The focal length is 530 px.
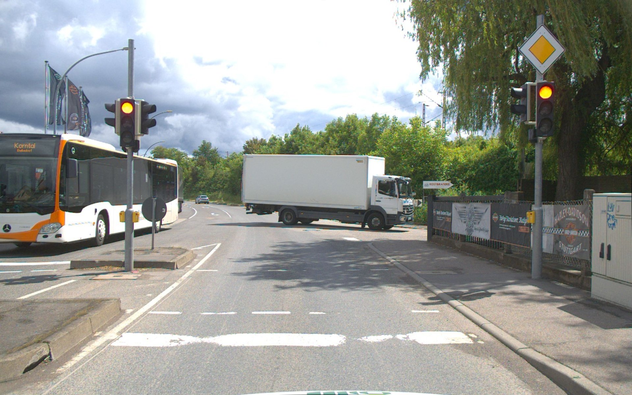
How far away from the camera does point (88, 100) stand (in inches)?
1402

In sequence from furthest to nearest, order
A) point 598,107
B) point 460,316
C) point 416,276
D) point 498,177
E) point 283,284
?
point 498,177 → point 598,107 → point 416,276 → point 283,284 → point 460,316

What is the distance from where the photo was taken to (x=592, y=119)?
66.6 ft

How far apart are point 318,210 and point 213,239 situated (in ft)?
32.9

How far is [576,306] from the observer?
676cm

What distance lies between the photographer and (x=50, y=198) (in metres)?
13.3

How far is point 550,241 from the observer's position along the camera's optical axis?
931 centimetres

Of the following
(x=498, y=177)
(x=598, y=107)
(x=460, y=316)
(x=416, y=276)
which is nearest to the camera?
(x=460, y=316)

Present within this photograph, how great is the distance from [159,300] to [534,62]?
699 cm

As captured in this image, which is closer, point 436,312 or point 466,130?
point 436,312

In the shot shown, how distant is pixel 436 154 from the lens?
114ft

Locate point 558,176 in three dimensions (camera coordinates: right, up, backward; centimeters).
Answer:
(939, 67, -2104)

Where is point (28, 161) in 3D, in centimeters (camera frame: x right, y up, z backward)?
(-729, 78, -1324)

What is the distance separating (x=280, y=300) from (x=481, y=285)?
326 cm

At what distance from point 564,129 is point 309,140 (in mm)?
38637

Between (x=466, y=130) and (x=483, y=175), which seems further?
(x=483, y=175)

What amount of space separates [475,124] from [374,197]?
264 inches

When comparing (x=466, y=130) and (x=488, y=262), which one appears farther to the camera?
(x=466, y=130)

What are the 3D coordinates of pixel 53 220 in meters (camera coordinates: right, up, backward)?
(-6.60, -0.62, -13.10)

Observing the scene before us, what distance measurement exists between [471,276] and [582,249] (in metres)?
1.95

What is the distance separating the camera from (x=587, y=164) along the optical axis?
20.6m

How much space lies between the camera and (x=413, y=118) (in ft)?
120

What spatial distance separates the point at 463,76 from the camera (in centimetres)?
1918
